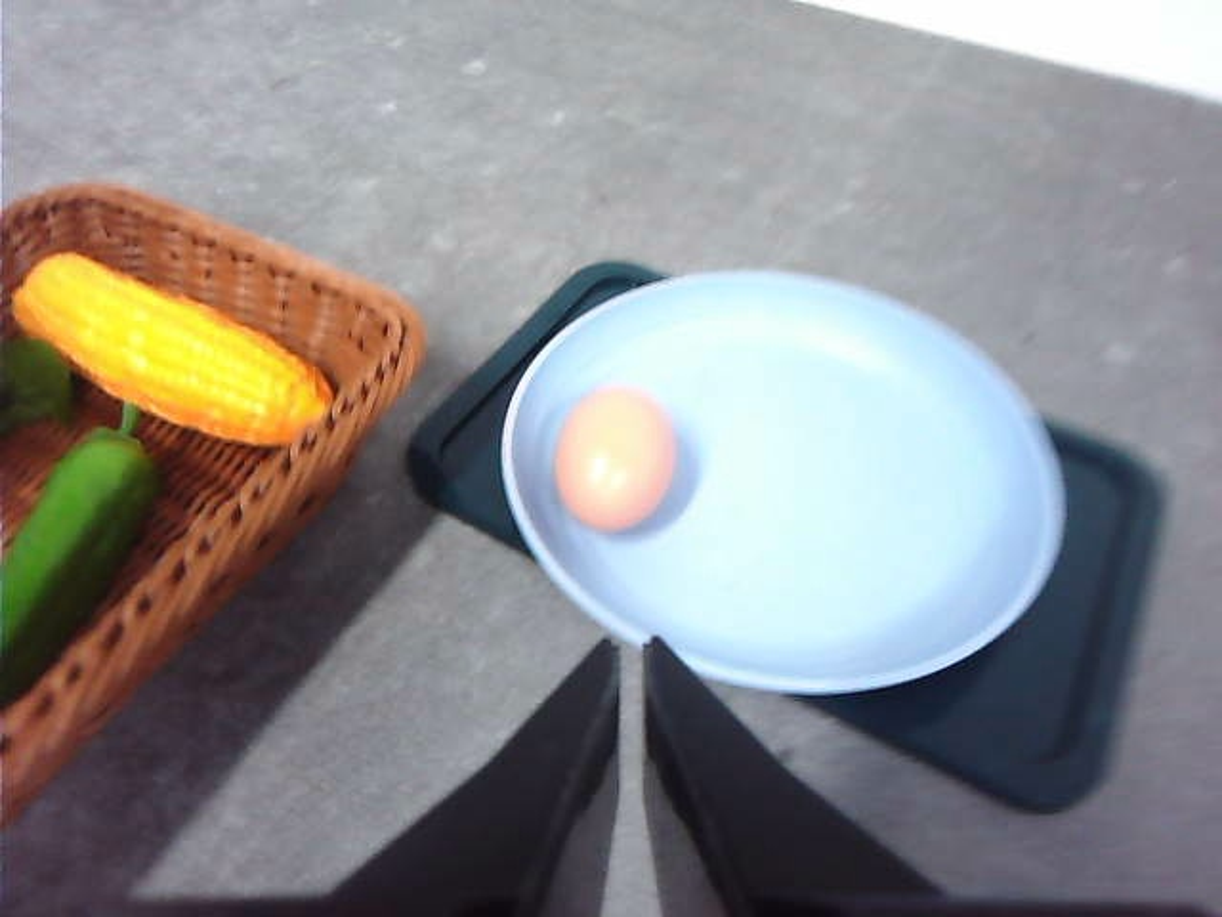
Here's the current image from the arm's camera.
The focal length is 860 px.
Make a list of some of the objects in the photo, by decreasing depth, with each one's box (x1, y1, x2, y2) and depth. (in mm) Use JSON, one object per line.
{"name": "light blue plate", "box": [502, 271, 1064, 693], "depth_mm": 326}
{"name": "yellow toy corn", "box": [13, 252, 332, 445], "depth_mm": 305}
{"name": "orange egg", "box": [554, 388, 676, 531], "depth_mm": 292}
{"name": "black tray", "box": [409, 264, 1161, 812], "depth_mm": 277}
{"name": "brown wicker basket", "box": [0, 183, 424, 823], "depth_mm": 253}

